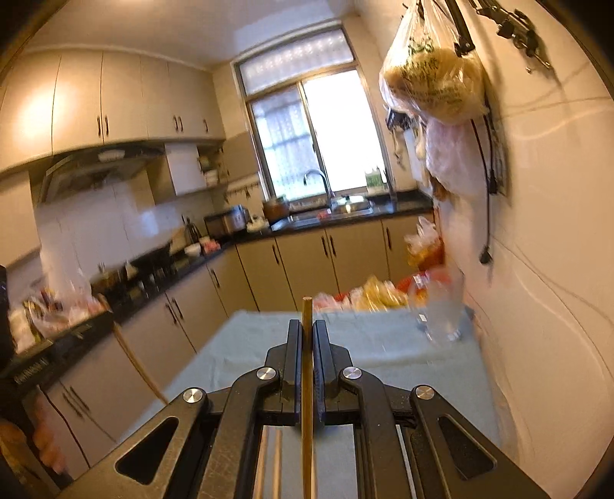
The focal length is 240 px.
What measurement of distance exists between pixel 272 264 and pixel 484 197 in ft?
4.785

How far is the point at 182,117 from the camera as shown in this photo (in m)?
1.418

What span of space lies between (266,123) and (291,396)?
238.6 centimetres

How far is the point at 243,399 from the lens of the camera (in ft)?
0.211

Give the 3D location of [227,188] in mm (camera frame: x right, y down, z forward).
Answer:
(-740, -755, 2178)

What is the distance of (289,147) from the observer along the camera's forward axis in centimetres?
201.1

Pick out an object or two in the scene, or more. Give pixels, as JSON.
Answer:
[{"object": "upright chopstick", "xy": [307, 403]}, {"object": "glass", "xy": [444, 317]}]

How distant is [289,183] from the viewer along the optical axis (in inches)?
84.25

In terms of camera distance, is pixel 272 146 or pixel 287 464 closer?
pixel 287 464

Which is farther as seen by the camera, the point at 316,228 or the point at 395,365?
the point at 316,228

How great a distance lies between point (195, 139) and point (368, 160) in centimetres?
146.6

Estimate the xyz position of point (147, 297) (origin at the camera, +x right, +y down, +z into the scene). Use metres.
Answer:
(-0.797, 0.168, 1.019)

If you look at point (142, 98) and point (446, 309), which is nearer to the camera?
point (446, 309)

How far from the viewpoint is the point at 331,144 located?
1853 mm

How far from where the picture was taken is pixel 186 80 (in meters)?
1.405

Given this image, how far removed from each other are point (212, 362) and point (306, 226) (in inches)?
44.95

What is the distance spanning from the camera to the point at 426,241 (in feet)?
3.591

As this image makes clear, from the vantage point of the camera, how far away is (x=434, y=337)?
0.437 metres
